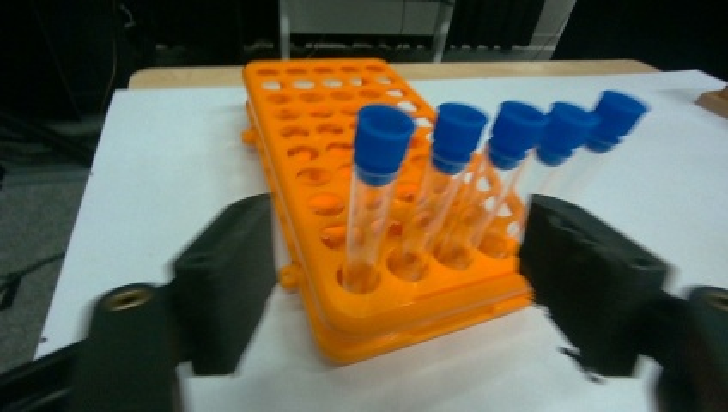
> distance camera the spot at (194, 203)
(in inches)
9.6 in
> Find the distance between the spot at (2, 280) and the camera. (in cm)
86.9 cm
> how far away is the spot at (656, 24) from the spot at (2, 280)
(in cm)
188.7 cm
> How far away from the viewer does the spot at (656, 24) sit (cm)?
111.3 cm
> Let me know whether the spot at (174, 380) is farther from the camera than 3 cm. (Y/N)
Y
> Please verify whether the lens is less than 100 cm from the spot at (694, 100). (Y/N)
Y
